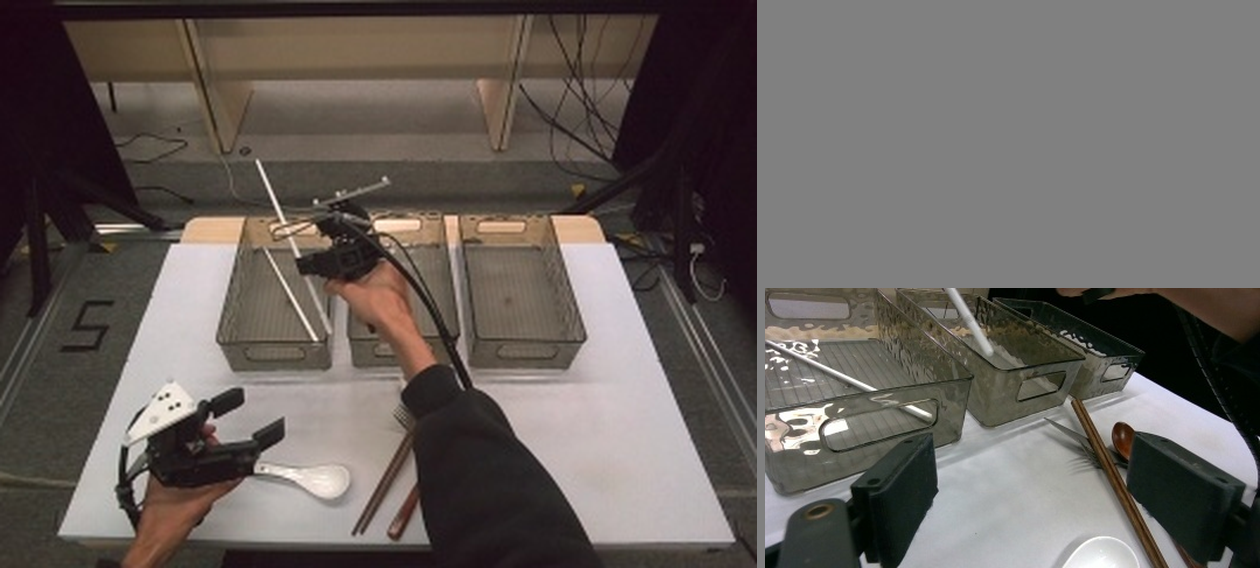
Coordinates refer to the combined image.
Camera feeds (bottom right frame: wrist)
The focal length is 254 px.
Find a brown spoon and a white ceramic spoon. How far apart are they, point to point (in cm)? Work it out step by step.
Brown spoon: pixel (1122, 439), depth ≈ 30.0 cm
White ceramic spoon: pixel (1100, 553), depth ≈ 19.3 cm
Offset in the image plane ≈ 10.5 cm
Depth offset = 30.0 - 19.3 = 10.7 cm
Distance = √(offset in the image plane² + depth offset²) = √(10.5² + 10.7²) = 15.0 cm
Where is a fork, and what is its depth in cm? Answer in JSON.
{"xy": [1094, 461], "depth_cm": 29.2}
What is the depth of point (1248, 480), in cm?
34.4
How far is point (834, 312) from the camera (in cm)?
34.3
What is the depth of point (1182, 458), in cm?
7.4
